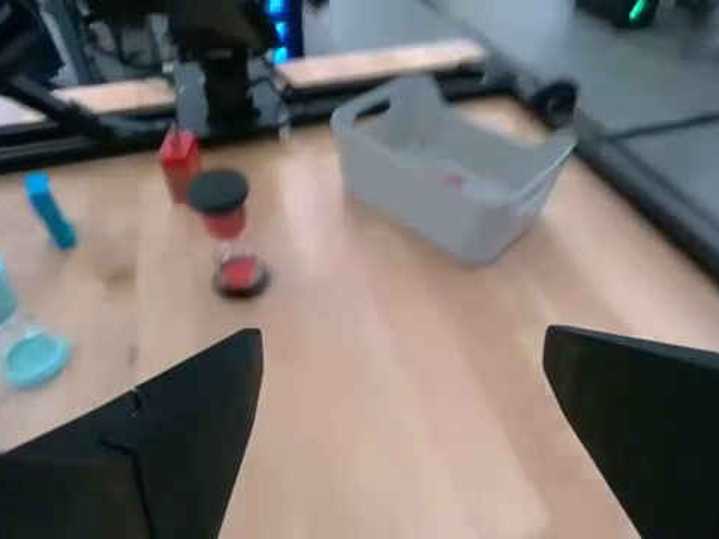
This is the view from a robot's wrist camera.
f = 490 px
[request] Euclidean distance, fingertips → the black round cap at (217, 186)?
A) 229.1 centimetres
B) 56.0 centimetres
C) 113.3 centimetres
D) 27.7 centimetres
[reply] D
